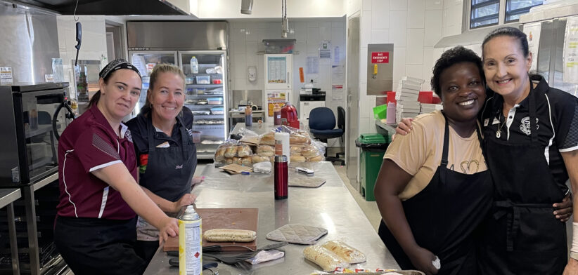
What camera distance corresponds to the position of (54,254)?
349 cm

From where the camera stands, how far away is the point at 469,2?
4.82 meters

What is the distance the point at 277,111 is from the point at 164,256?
3811 mm

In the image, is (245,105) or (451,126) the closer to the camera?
(451,126)

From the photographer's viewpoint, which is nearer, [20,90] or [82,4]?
[20,90]

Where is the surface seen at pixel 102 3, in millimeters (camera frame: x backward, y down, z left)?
(-3439, -1069, 1481)

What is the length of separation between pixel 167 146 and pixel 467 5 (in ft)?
12.9

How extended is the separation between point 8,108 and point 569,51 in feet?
11.7

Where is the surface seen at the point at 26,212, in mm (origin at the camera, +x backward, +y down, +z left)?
(-3070, 530, 1860)

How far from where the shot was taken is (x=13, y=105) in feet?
9.58

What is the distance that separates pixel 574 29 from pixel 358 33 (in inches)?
145

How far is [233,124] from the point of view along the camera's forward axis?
27.4 ft

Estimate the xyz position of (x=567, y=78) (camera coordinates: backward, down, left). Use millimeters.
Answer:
(-2561, -347, -1643)

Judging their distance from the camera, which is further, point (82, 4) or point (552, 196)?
point (82, 4)

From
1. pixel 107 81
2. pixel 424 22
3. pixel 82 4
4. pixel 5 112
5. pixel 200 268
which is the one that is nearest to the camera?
pixel 200 268

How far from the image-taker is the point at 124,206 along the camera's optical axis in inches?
80.8

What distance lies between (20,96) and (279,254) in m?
2.31

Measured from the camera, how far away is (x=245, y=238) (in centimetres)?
172

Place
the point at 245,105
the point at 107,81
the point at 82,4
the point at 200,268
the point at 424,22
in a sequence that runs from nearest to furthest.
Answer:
the point at 200,268, the point at 107,81, the point at 82,4, the point at 424,22, the point at 245,105

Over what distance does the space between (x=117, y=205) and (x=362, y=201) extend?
4127mm

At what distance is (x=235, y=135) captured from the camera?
13.4 feet

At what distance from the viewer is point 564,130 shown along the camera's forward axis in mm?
1667

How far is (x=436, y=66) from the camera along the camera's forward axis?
1.95 m
